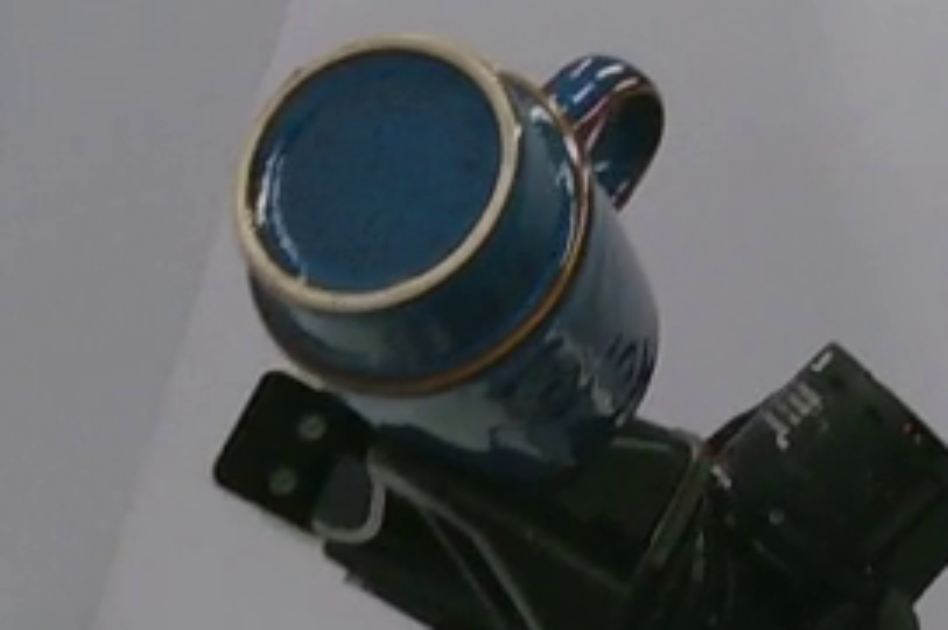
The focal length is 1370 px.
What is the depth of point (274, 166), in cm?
22.8
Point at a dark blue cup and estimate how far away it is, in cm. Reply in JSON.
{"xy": [439, 253], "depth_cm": 21.7}
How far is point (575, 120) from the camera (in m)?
0.257
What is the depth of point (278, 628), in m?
1.023
